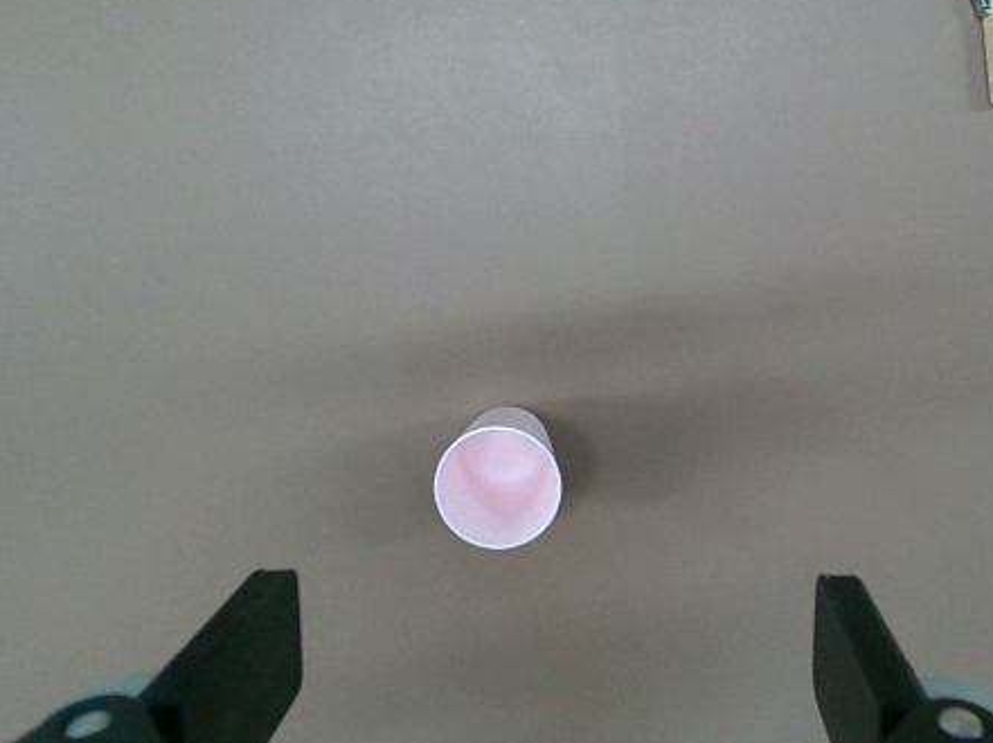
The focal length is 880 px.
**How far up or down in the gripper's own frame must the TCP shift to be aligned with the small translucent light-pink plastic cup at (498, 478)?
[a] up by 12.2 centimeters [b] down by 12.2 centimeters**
b

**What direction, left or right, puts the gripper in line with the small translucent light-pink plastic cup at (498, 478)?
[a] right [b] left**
b

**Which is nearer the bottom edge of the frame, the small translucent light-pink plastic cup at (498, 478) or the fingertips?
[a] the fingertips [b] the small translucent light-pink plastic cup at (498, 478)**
a

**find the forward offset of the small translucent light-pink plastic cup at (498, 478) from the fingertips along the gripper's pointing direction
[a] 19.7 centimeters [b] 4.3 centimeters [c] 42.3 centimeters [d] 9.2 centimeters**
c

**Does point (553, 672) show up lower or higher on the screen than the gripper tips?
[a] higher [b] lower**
b

